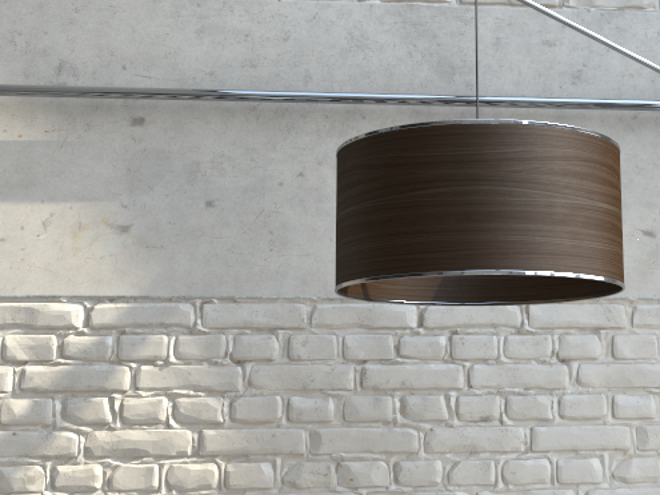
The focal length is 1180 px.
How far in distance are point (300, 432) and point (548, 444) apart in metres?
0.62

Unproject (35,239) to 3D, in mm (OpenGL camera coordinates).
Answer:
(-717, 21, -2997)

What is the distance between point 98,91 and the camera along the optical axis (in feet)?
9.84

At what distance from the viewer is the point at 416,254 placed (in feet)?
6.67

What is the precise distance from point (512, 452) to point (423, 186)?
1.13 metres

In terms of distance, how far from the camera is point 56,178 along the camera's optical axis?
302cm

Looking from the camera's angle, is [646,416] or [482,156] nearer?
[482,156]

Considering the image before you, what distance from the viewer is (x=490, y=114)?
306 cm

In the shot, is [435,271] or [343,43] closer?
[435,271]

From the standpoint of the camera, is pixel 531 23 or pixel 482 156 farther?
pixel 531 23

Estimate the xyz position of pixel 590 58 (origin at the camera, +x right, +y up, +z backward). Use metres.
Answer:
(0.69, 0.50, -3.08)

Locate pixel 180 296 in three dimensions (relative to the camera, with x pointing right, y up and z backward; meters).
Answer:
(-0.36, -0.12, -2.98)

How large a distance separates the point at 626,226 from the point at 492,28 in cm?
63

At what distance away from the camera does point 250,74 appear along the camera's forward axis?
10.1 feet

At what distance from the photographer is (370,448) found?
2932 millimetres

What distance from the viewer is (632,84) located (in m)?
3.07

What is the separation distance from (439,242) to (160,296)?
3.74 ft

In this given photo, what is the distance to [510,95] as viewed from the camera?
10.0 ft

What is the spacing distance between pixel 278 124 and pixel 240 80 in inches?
5.9

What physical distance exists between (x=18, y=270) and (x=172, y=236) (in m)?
0.38

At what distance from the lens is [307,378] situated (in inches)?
116
